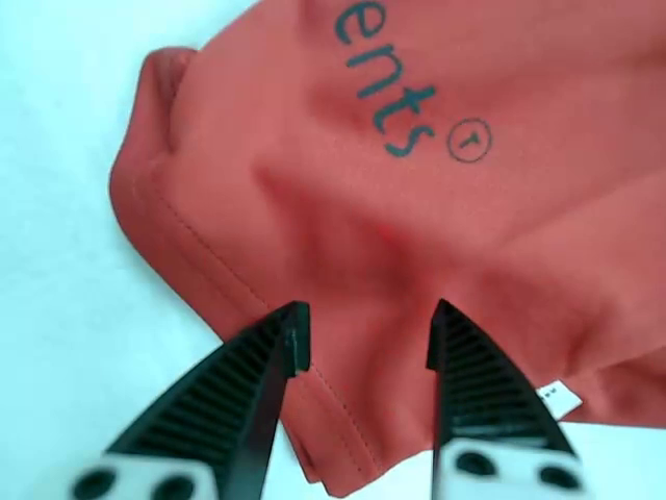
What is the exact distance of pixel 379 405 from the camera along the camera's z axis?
16.1 cm

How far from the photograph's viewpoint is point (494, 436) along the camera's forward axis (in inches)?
3.19

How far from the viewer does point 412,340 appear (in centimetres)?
15.8

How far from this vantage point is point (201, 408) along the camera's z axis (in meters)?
0.089

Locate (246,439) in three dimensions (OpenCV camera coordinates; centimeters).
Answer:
(-1.4, 3.5, 8.6)

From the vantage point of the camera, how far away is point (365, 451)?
0.166 meters

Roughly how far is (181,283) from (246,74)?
68 mm

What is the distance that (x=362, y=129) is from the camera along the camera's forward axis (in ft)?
0.471

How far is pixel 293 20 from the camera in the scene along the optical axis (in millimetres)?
137

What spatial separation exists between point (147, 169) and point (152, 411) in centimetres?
7.6

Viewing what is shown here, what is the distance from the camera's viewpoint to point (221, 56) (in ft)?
0.451

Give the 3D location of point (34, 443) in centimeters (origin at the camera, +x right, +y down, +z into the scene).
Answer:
(-10.7, 7.4, 17.7)

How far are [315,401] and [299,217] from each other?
0.210ft

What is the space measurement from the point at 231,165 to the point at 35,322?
8.8 cm

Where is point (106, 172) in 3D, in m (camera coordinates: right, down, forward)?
(-0.066, -0.022, 0.145)

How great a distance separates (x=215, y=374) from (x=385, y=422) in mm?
83

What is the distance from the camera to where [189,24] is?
13.4 centimetres

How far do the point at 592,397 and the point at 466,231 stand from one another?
0.080 metres
